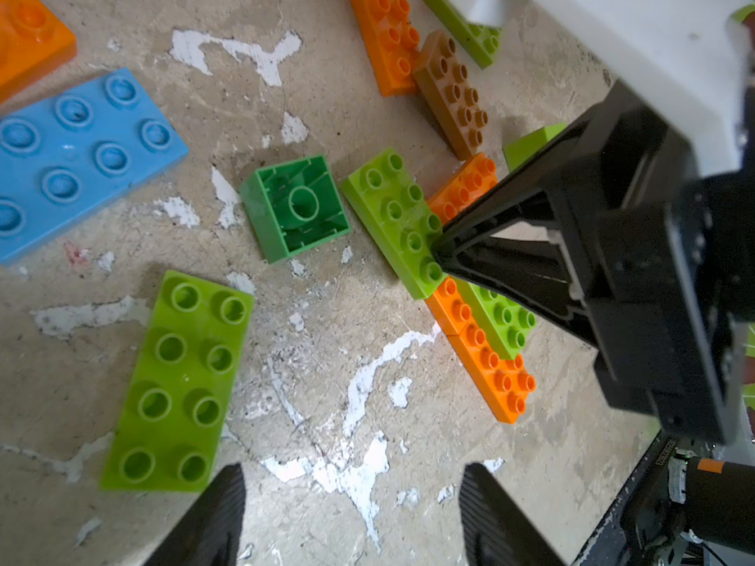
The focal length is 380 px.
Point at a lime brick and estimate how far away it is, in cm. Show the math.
Location: (382, 192)
Opposite edges: (365, 164), (442, 280)
Size in pixels = √((442 − 365)² + (280 − 164)²) = 139 px
Physical size ≈ 6.2 cm
Depth = focal length × physical size / size in pixels = 380 × 6.2 / 139 = 16.9 cm
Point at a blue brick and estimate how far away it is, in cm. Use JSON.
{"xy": [26, 173], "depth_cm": 10.8}
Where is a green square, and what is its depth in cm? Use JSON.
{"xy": [161, 457], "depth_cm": 11.6}
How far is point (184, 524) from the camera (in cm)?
7.3
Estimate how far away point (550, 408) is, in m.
0.261
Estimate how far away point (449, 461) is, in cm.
20.0
